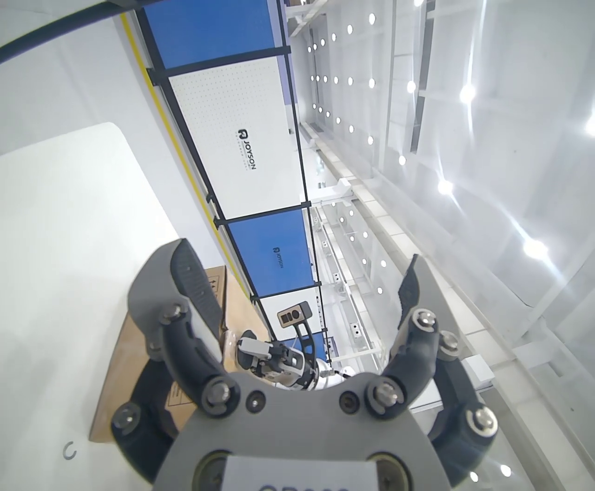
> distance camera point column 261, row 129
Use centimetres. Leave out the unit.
212.7
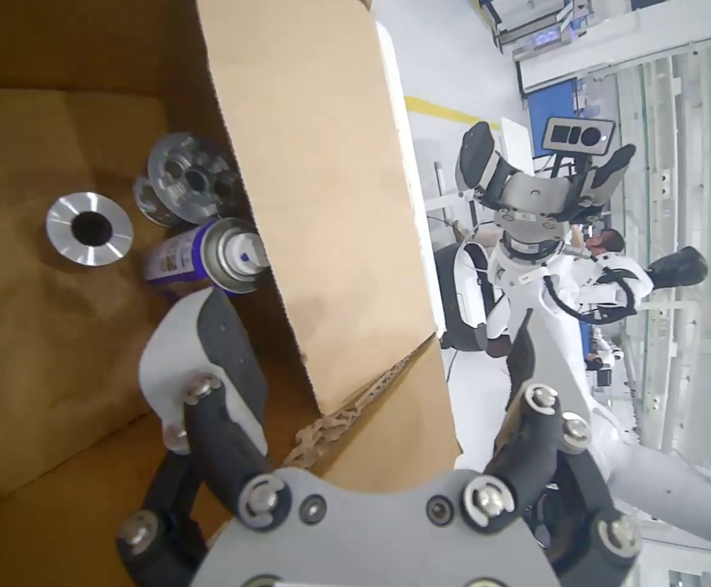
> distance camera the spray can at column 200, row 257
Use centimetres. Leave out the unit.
16.2
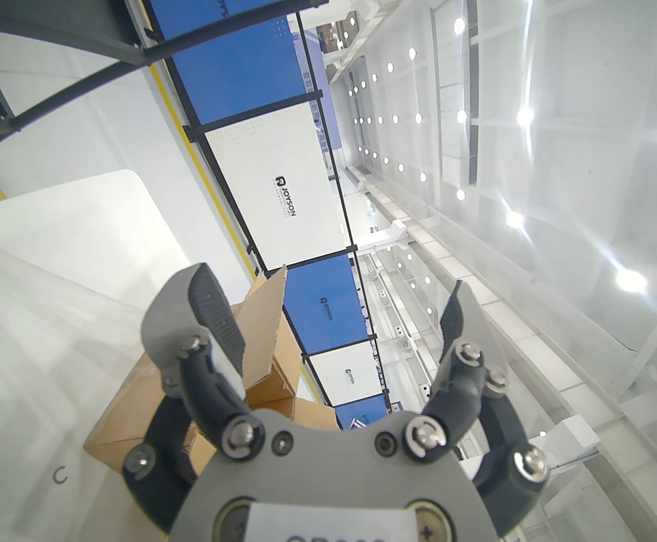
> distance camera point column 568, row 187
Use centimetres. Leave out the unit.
608.4
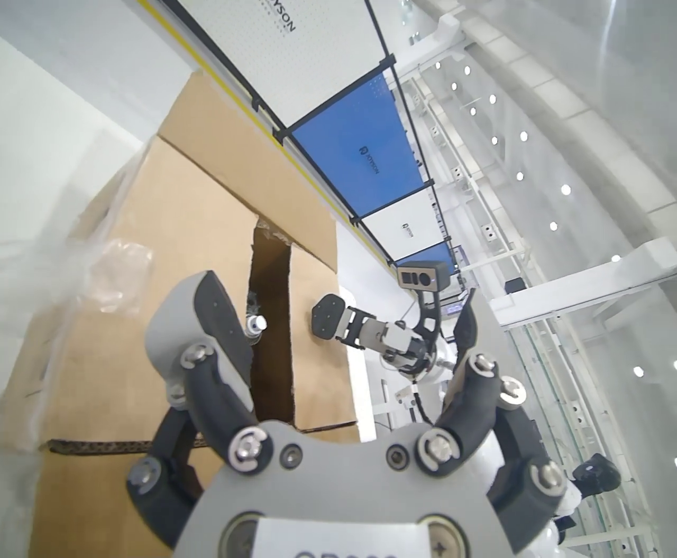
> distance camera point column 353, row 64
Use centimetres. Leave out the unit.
187.6
